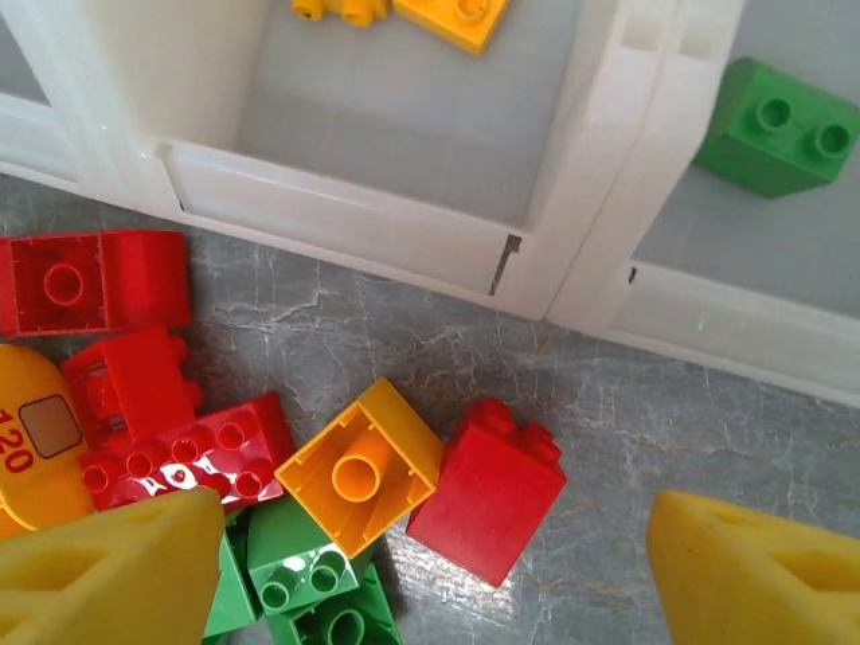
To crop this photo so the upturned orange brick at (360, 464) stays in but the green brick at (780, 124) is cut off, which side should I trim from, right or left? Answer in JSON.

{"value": "right"}

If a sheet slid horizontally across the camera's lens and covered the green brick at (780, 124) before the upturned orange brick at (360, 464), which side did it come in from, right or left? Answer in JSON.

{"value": "right"}

